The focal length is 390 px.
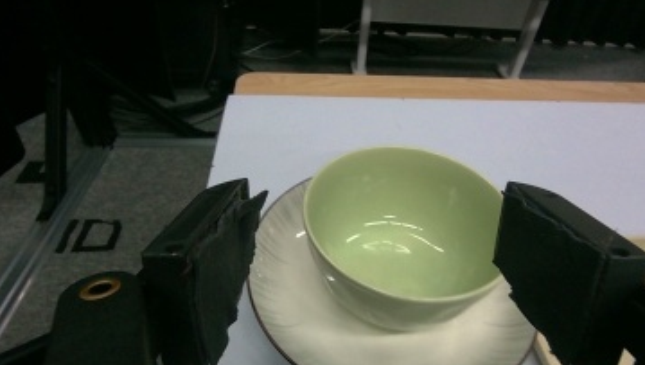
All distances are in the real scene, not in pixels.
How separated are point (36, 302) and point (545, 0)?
2.025 meters

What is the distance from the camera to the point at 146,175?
1.265 m

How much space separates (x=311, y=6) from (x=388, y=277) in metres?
1.462

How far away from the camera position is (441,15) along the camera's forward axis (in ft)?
5.630

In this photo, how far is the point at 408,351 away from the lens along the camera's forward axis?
224mm

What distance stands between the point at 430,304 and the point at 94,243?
1098mm

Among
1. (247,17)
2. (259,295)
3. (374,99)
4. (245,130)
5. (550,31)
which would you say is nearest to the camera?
(259,295)

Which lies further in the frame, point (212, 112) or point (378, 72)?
point (378, 72)

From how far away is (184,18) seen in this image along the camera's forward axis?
1303 mm

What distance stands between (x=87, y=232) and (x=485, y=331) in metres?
1.124

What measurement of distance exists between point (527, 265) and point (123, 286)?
0.273 feet

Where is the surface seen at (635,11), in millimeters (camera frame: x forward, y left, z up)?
(2095, -1730, 945)

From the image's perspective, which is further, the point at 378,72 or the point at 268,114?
the point at 378,72

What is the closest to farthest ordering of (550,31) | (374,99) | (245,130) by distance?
(245,130)
(374,99)
(550,31)

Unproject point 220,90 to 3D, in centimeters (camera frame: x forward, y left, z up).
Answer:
(148.9, 38.2, 34.2)

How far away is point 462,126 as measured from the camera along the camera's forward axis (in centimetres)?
41.9

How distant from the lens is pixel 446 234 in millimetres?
268

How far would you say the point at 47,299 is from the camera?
926 mm

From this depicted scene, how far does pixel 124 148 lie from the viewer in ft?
4.461

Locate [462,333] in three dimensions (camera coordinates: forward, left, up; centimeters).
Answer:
(23.2, -8.6, -9.3)

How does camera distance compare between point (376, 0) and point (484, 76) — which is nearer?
point (376, 0)

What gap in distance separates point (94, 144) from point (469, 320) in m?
1.399

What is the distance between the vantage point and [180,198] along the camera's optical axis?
119.7 centimetres
